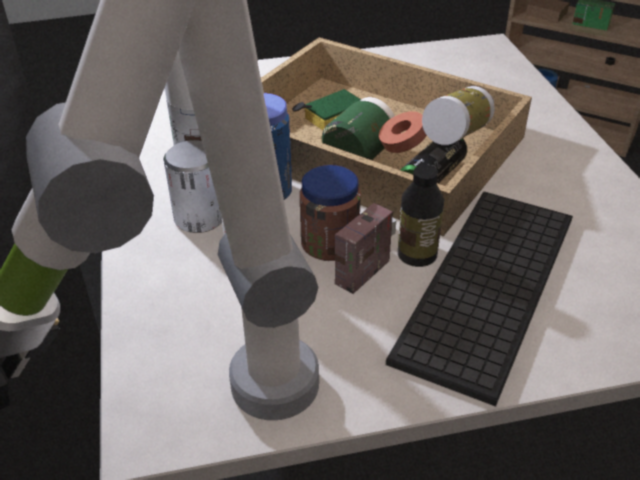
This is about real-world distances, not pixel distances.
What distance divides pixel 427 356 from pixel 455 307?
8.8cm

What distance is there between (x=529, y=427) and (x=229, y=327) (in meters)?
1.211

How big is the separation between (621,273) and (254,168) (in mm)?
584

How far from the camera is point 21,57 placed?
3447 mm

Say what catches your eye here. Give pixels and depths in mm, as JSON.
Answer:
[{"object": "bottle", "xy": [457, 115], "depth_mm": 1035}]

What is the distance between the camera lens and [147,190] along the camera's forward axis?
49.9cm

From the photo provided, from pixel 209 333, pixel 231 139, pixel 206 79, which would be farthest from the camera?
pixel 209 333

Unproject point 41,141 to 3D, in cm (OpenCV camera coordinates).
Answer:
(-18.7, -6.6, 50.2)

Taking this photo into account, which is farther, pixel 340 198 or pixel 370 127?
pixel 370 127

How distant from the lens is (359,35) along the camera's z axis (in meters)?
3.594

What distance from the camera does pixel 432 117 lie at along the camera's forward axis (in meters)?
1.056

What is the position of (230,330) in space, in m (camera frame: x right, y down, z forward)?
(-0.108, 0.109, 0.899)

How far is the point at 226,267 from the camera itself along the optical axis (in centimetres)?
71.5

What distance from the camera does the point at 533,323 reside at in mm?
903

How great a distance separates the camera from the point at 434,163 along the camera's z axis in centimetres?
106.0

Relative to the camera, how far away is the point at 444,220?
3.319ft

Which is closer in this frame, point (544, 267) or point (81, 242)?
point (81, 242)

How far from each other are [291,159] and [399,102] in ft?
0.952
